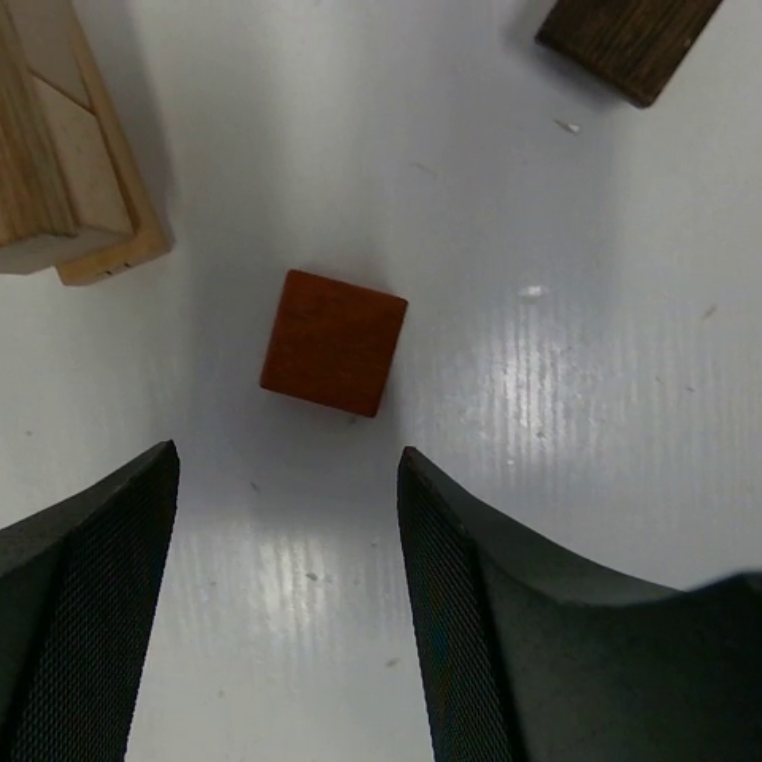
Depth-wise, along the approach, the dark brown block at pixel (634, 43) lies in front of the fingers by 5.8 centimeters.
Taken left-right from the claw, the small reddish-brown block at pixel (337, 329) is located 1.2 centimeters right.
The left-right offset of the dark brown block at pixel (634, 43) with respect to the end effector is 7.4 centimeters right.
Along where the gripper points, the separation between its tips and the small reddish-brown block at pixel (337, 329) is 2.3 centimeters.
